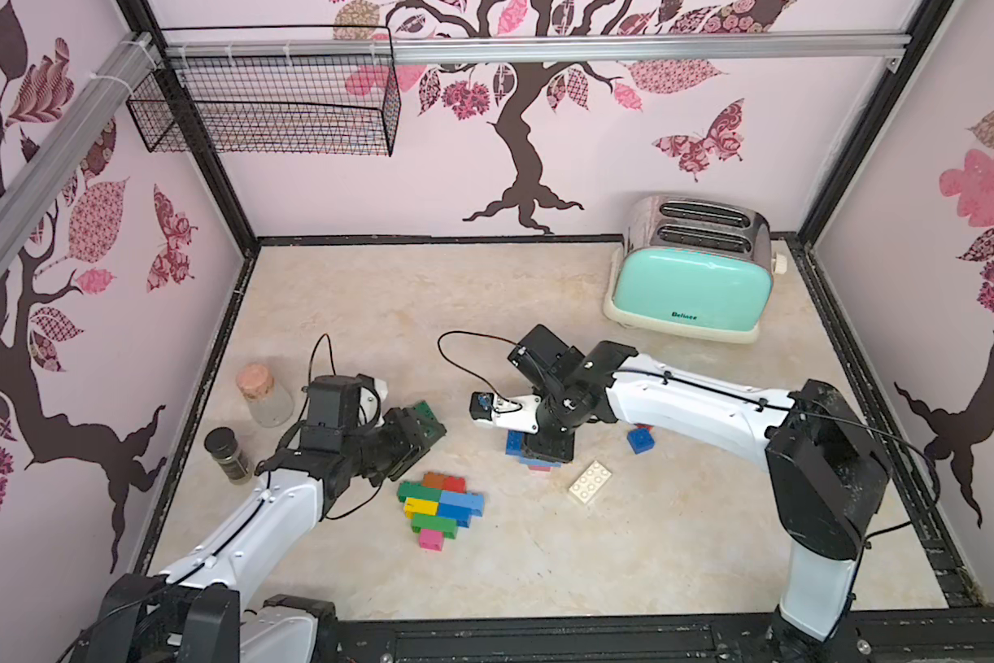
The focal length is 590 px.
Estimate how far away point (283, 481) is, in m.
0.59
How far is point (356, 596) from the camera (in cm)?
80.5
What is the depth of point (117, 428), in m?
0.85
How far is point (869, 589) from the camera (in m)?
0.81
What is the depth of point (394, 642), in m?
0.76
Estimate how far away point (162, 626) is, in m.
0.45
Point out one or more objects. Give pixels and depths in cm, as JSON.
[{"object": "blue 2x3 brick", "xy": [462, 516], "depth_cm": 85.0}, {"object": "yellow lego brick", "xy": [411, 507], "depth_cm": 85.2}, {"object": "cork stoppered glass bottle", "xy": [269, 401], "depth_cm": 91.7}, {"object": "small dark labelled bottle", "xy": [220, 442], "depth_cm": 83.8}, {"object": "mint green toaster", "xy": [700, 268], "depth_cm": 95.7}, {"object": "black wire basket", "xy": [262, 92], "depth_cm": 96.8}]
